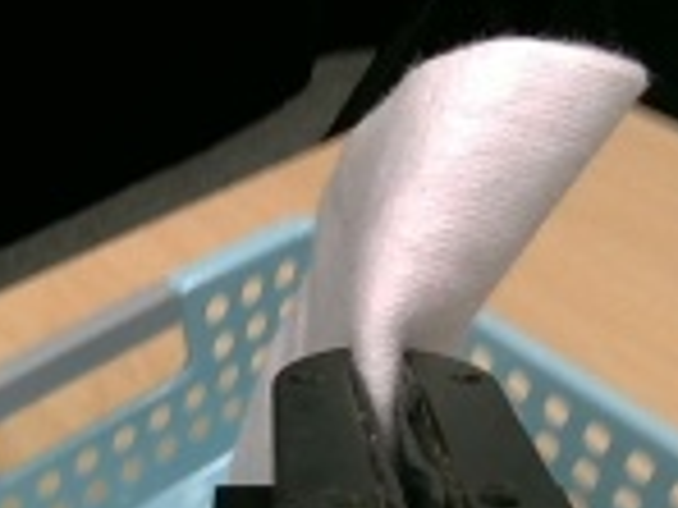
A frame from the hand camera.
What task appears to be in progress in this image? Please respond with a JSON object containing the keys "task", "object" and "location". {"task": "picking up or placing a cloth", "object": "pale cloth", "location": "light blue perforated basket"}
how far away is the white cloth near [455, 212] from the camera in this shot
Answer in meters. Roughly 0.11 m.
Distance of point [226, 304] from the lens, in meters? 0.34 m from the camera.
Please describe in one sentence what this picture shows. A black gripper holds a folded piece of pale, whitish-pink fabric above a light blue perforated plastic basket, which rests on a wooden surface against a dark background.
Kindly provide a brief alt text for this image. Gripper holding pale cloth over blue basket
